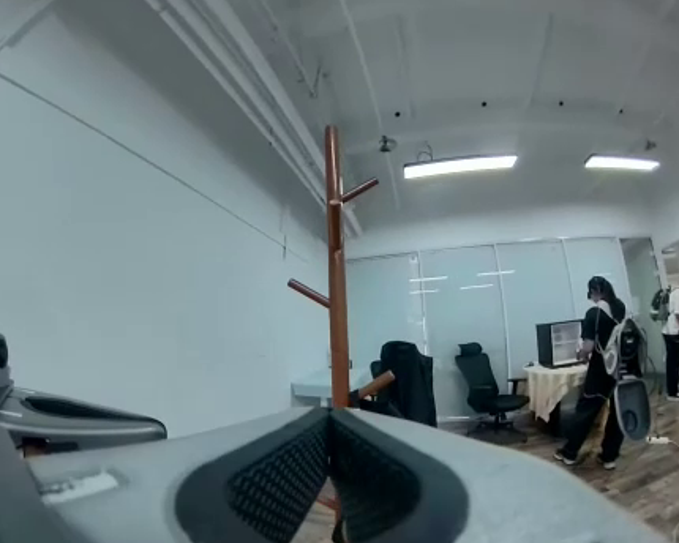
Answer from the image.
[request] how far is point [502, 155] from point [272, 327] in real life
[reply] 2.82m
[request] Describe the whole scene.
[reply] This is an office-like room with pale walls, glass panels and a wood-look floor, seen from behind a grey and black gripper. A wooden coat rack stands in the middle, with black office seating behind it. On the right, a person in dark clothes stands by a cloth-covered table with a dark box-shaped object on it, and another person is partly visible at the edge.
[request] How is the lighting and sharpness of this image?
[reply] The room is lit by bright ceiling lights, but the image is a little soft and has a cool tint.
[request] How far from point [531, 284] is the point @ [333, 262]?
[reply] 3.56m
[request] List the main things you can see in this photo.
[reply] Wooden coat rack, office chair, people, table, ceiling lights, gripper
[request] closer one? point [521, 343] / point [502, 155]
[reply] point [502, 155]
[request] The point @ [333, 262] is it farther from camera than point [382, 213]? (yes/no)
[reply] no
